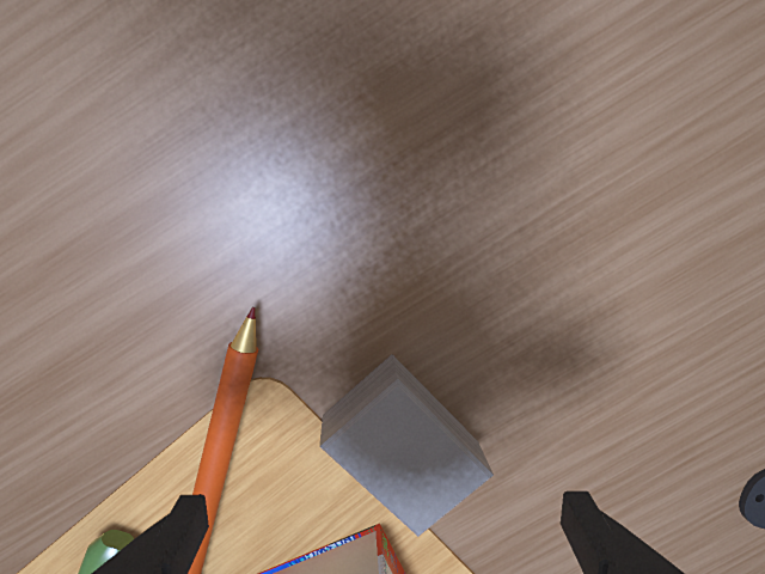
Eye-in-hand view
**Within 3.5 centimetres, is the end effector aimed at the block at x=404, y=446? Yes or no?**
Yes.

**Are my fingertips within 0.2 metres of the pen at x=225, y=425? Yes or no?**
Yes.

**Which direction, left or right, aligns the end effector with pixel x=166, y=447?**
Going by the photo, left.

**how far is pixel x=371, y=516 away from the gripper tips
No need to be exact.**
10 centimetres, roughly.

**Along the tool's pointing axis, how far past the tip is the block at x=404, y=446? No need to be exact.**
Roughly 5 centimetres ahead of the tips.

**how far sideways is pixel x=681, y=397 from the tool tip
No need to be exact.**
About 12 centimetres to the right, I think.

